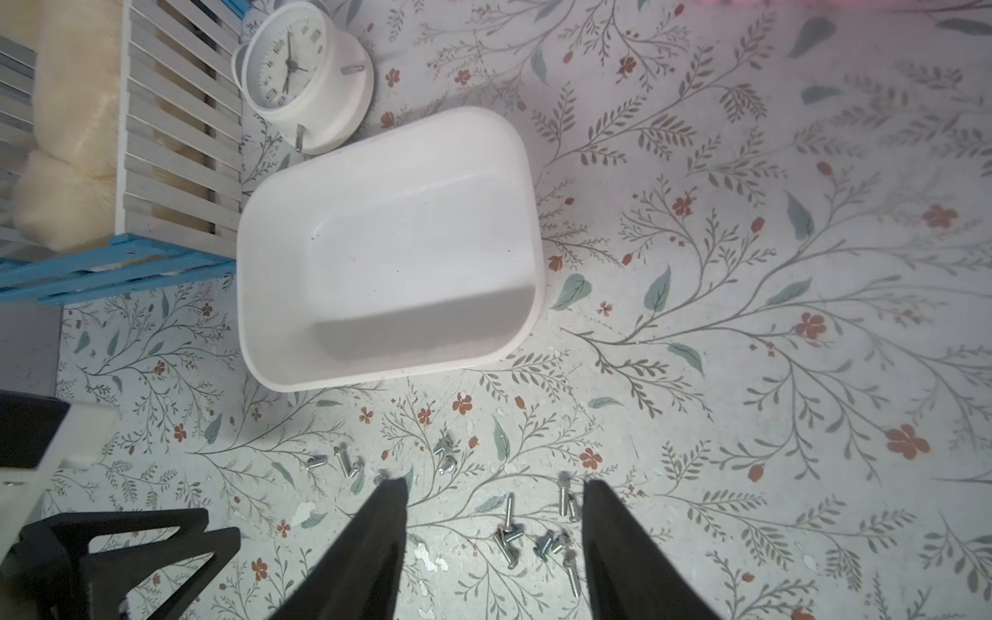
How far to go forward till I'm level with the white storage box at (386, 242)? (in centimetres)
24.4cm more.
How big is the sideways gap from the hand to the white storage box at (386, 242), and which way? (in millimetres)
Just about 98mm to the left.
